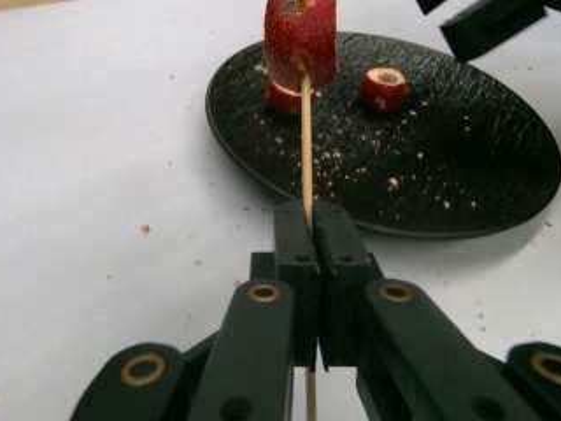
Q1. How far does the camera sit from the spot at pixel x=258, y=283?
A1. 7.4 centimetres

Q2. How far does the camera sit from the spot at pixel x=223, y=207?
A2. 19.4 centimetres

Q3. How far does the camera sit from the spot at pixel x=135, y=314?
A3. 15.0 centimetres

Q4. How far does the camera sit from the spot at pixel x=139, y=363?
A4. 5.8 centimetres

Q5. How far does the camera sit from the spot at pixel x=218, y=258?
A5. 17.3 centimetres

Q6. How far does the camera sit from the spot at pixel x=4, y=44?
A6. 28.5 centimetres

